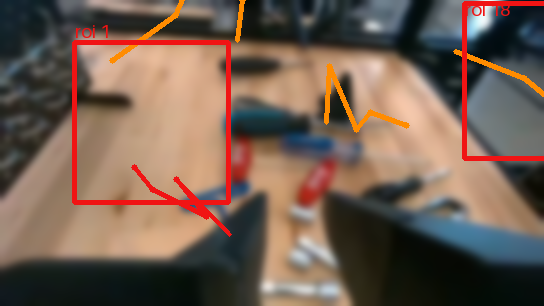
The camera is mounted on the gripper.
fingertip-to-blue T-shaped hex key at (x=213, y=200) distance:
21.4 centimeters
